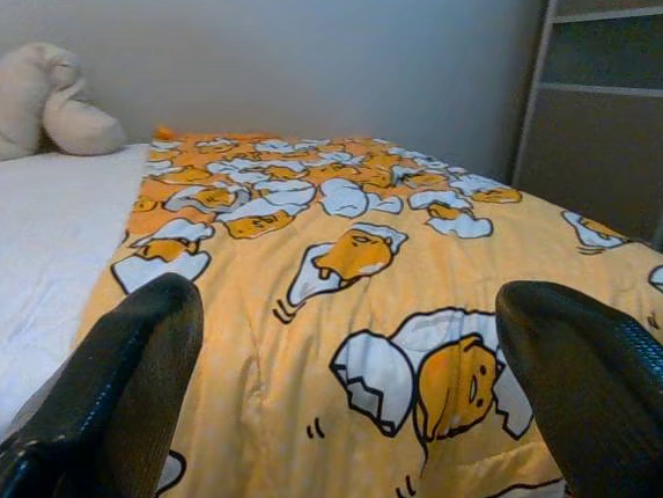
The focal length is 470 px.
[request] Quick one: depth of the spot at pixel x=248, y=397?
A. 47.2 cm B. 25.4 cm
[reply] A
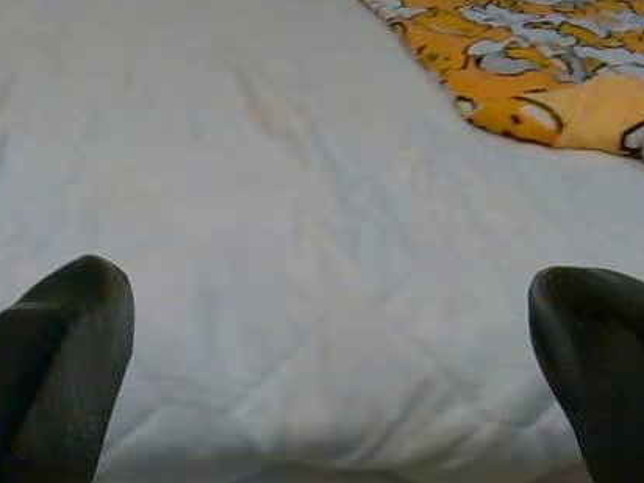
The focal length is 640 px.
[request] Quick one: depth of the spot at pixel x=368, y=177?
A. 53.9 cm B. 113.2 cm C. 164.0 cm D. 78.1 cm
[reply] A
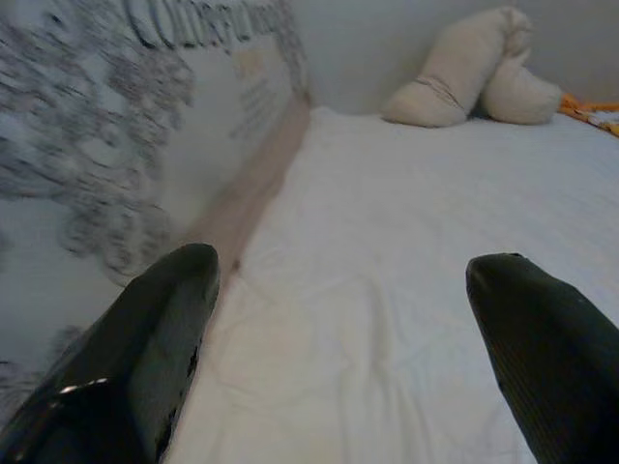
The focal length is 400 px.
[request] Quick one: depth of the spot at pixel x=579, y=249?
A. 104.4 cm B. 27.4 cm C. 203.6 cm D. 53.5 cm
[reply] D
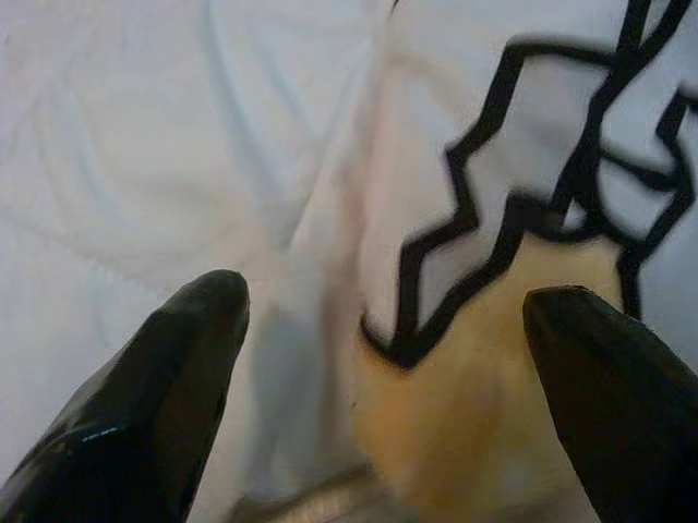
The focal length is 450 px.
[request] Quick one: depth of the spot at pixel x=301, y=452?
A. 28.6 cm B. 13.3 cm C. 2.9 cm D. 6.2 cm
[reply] B
